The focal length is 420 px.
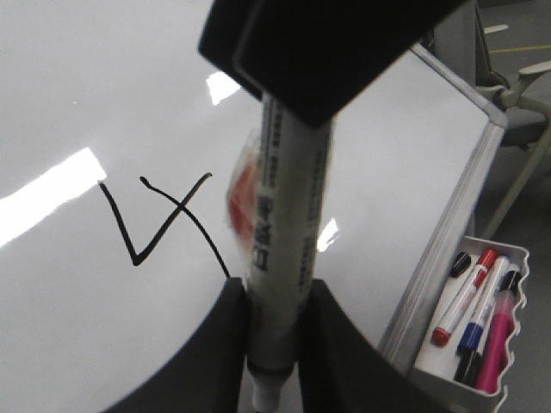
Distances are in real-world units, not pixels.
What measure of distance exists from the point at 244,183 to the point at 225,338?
5.1cm

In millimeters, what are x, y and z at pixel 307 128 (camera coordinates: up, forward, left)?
(12, 83, -6)

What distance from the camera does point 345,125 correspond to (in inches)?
12.90

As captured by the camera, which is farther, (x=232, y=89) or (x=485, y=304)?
(x=485, y=304)

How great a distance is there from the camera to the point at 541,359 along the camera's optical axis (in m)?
1.263

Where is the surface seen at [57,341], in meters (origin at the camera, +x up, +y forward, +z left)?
(-0.058, 0.164, 0.084)

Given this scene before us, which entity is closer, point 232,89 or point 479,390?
point 232,89

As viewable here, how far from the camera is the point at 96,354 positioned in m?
0.167

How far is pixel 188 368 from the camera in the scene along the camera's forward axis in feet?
0.237

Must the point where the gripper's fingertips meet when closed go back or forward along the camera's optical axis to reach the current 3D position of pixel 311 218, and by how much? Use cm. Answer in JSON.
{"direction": "back", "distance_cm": 2.4}

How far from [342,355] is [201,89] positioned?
0.747ft

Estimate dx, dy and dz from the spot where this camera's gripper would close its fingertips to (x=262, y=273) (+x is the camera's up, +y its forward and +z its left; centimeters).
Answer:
(1.4, -1.9, 0.3)

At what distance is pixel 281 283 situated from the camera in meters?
0.097

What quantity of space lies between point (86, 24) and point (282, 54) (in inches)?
9.22

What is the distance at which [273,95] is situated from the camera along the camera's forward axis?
0.257 ft

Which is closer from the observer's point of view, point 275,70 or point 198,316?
point 275,70

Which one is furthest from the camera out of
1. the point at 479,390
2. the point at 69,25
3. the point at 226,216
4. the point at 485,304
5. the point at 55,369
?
the point at 485,304

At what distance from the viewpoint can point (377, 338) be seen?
0.230m

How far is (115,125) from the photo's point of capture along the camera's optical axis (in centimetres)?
23.1

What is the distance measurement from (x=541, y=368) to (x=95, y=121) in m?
1.445

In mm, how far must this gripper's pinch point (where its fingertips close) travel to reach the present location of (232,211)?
32

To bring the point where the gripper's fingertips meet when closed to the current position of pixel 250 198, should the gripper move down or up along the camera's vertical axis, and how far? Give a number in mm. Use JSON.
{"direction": "up", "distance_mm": 30}

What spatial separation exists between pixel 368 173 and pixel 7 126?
0.222 m

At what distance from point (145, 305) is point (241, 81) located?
0.413 feet

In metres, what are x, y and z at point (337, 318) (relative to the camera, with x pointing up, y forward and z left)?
(-0.028, 0.091, -0.013)

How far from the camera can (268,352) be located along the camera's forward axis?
0.104 m

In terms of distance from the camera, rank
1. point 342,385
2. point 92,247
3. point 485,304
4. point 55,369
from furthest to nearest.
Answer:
point 485,304, point 92,247, point 55,369, point 342,385
